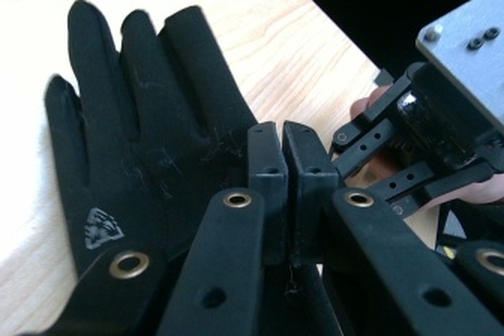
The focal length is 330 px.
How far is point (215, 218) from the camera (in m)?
0.071
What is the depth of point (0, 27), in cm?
17.1
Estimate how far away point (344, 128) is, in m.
0.186
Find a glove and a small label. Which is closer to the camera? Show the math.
Glove: at (149, 135), depth ≈ 17.7 cm
Small label: at (102, 231), depth ≈ 13.5 cm
Comparison: 13.5 < 17.7
Closer: small label
